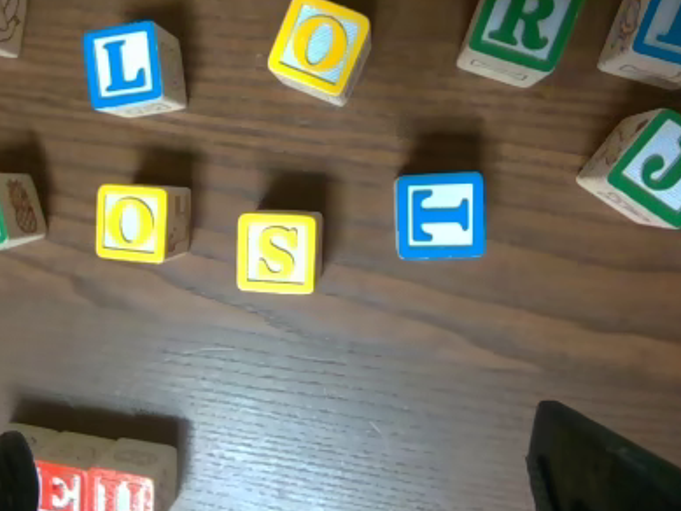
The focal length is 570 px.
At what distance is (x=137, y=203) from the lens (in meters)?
0.217

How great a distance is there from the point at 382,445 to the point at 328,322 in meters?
0.059

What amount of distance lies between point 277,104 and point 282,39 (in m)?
0.036

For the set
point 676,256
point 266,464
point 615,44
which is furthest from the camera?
point 266,464

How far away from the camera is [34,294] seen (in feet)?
0.840

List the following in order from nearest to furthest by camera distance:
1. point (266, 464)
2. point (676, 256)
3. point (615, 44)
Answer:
point (615, 44), point (676, 256), point (266, 464)

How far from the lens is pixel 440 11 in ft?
0.757

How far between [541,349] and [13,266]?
0.241m

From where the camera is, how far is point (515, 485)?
0.252 metres

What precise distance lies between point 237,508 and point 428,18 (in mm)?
231

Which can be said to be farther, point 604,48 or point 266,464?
point 266,464

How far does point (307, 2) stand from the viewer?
0.670ft

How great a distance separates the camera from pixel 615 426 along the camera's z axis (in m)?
0.246

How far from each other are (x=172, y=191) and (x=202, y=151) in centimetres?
3.0

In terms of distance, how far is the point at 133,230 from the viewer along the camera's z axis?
218mm

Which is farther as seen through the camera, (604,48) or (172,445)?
(172,445)

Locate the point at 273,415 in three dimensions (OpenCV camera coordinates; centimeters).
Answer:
(-3.1, 7.3, 25.5)

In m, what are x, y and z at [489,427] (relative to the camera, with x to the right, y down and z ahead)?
(0.062, 0.073, 0.249)

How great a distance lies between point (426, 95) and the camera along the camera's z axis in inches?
9.25

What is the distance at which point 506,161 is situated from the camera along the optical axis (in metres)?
0.236

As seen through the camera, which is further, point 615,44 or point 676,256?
point 676,256

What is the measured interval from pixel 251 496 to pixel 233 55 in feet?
0.653

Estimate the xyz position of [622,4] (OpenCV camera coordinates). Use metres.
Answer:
(0.102, -0.092, 0.221)
